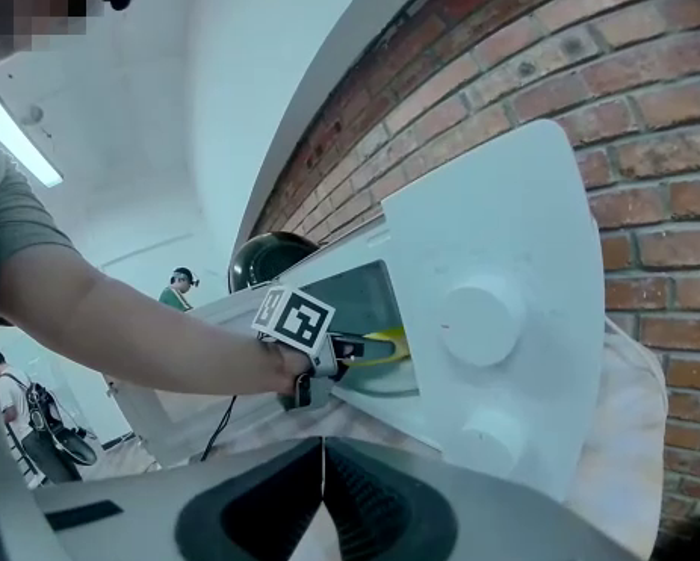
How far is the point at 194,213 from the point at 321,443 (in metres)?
3.307

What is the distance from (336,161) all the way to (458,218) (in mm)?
650

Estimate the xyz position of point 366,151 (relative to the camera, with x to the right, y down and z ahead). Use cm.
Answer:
(4.6, -32.7, 56.0)

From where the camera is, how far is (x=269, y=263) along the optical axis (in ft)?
1.669

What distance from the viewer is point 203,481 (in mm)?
47

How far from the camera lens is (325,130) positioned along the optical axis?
0.644m

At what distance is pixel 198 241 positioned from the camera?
2.554 metres

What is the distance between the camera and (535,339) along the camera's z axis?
8.1 centimetres

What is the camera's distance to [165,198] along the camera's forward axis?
7.842ft

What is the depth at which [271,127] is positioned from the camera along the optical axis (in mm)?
606

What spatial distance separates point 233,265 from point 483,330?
22.55 inches

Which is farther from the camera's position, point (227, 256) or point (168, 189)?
point (168, 189)

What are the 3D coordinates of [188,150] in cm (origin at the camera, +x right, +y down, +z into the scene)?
(-183.1, -161.6, 219.9)

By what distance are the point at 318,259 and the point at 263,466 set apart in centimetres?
23.4

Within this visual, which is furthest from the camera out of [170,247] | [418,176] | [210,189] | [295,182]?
[170,247]

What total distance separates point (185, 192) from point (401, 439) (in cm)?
346.0

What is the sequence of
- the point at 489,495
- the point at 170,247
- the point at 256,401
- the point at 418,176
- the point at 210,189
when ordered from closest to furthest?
the point at 489,495
the point at 256,401
the point at 418,176
the point at 210,189
the point at 170,247

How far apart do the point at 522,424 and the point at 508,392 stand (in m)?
0.020

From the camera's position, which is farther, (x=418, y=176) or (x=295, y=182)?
(x=295, y=182)

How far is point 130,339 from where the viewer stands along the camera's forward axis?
167 mm

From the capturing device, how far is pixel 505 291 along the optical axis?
8.8cm

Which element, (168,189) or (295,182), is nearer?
(295,182)

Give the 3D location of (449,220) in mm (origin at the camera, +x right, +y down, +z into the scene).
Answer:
(47, -30, 106)
